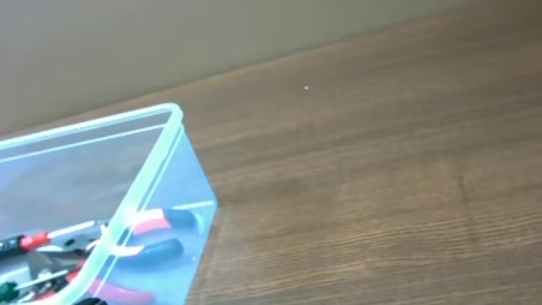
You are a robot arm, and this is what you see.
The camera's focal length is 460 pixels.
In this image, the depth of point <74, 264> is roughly 408 mm.
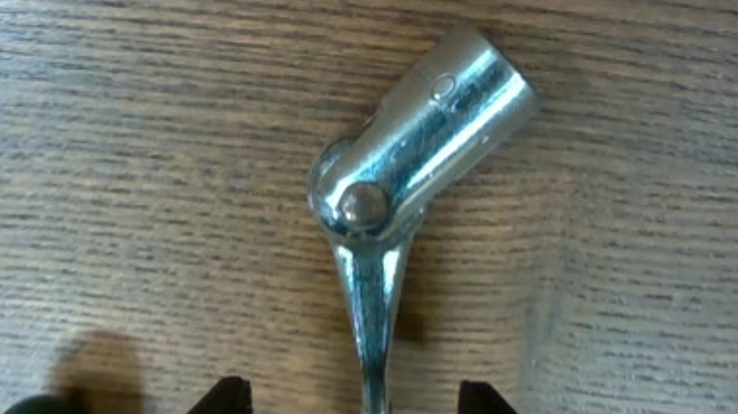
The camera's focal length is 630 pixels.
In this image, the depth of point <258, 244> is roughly 105 mm.
